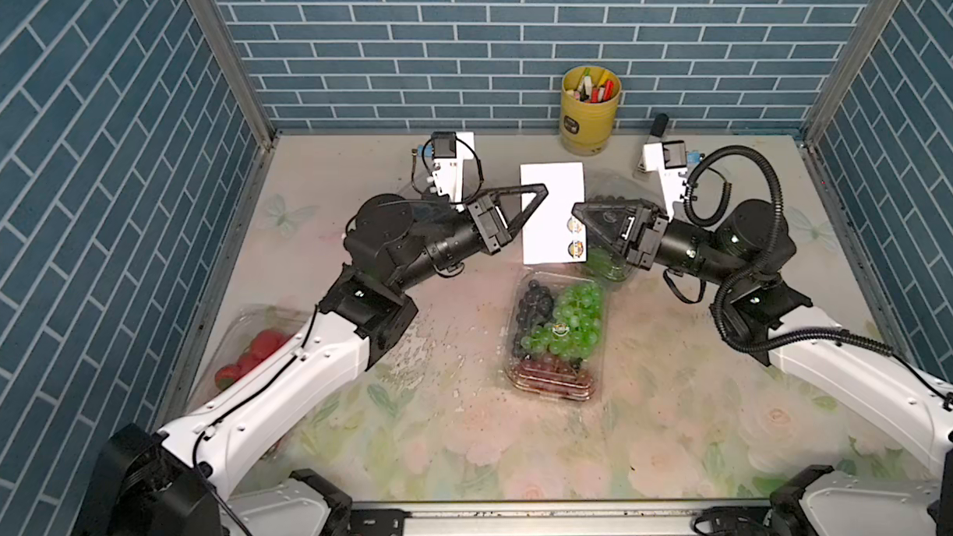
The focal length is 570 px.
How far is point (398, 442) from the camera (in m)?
0.837
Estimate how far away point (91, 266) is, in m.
0.757
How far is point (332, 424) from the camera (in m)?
0.852
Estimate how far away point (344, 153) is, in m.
1.200
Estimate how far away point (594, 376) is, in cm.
86.7
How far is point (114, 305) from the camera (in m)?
0.802
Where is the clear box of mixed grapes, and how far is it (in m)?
(558, 321), 0.872 m
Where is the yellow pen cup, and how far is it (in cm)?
(589, 102), 109.4 cm
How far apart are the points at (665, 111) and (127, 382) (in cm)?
106.3
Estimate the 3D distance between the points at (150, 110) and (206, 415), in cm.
61.4
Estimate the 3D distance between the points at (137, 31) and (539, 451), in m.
0.860
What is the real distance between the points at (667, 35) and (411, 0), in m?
0.482
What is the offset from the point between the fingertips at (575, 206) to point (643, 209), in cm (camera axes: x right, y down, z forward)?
7.4, 0.2, -3.1
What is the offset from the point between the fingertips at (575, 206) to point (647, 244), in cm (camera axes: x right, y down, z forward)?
7.3, 3.8, -5.7
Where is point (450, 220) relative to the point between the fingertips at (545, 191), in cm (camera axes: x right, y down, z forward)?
-10.8, 3.1, -4.5
